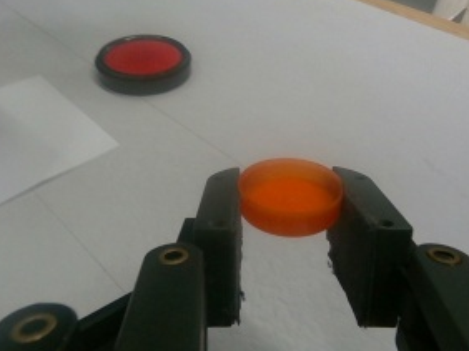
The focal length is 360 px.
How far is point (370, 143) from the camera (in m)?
0.23
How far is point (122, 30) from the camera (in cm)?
31.9
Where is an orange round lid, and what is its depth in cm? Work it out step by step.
Pixel: (290, 187)
Endpoints: (241, 197), (341, 197)
Size in pixels = 341 − 241 = 100 px
Physical size ≈ 2.2 cm
Depth = focal length × physical size / size in pixels = 360 × 2.2 / 100 = 7.9 cm
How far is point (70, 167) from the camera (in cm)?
19.9
